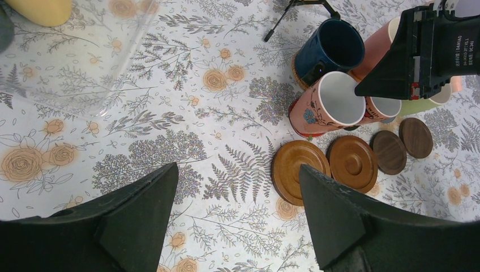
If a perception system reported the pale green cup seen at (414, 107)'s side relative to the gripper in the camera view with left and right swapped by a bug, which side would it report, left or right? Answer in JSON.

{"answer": "left"}

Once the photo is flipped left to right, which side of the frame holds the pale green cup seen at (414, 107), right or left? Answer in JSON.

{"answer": "left"}

